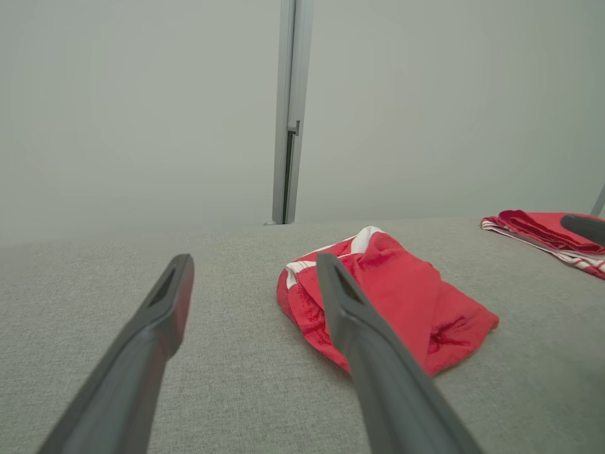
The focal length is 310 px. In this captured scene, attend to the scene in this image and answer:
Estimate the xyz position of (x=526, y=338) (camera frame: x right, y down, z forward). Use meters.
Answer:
(0.206, 0.104, 0.302)

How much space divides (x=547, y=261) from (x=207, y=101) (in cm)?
68.6

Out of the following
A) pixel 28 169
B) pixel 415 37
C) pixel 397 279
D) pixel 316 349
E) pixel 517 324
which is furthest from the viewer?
pixel 415 37

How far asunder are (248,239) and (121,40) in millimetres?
517

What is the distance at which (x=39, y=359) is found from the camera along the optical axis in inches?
8.60

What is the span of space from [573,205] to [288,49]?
3.422ft

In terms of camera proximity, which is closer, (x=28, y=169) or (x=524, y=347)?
(x=524, y=347)

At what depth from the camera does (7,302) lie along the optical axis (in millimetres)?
277

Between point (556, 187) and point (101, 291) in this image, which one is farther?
point (556, 187)

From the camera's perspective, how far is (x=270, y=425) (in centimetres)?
20.0

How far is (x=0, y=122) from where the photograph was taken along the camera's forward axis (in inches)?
22.84

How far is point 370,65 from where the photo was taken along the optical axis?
752 millimetres

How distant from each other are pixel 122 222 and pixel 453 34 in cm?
92.1

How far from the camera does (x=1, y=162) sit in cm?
60.9

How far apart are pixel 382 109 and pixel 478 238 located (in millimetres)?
425

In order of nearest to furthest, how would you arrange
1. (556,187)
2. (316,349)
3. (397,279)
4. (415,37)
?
(316,349), (397,279), (415,37), (556,187)

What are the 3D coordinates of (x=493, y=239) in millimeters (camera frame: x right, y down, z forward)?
(297, 20, 520)

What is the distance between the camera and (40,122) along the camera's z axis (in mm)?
605

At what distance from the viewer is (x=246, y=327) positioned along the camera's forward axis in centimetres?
27.5

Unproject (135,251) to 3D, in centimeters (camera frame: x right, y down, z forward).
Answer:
(-22.6, 3.3, 39.4)

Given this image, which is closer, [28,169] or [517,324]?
[517,324]

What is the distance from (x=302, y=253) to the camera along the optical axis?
16.40 inches
